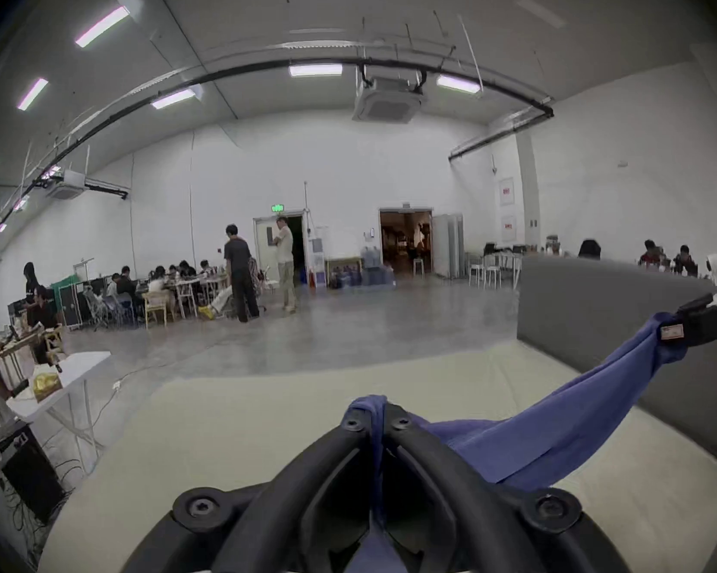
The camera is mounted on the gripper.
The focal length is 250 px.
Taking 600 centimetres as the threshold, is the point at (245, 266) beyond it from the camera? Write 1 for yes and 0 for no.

0

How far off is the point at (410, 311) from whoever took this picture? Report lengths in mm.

3851 millimetres

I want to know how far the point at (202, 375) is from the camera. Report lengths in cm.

205.8 centimetres

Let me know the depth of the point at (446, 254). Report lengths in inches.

250.5 inches

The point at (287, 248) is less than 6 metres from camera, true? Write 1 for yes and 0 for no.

1

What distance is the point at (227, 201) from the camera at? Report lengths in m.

6.088 metres

